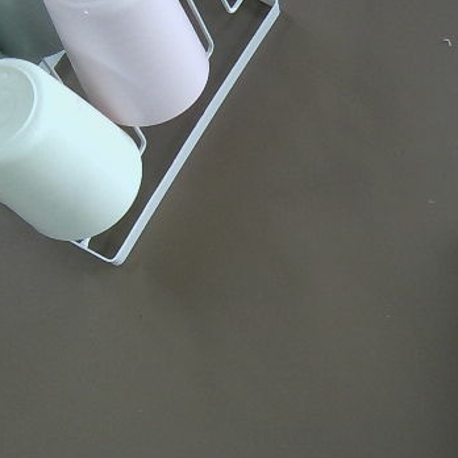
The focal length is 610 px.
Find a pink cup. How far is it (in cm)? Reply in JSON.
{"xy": [136, 51], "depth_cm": 31.0}
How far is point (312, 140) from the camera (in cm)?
44.1
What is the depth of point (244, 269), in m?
0.42
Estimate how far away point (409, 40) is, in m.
0.46
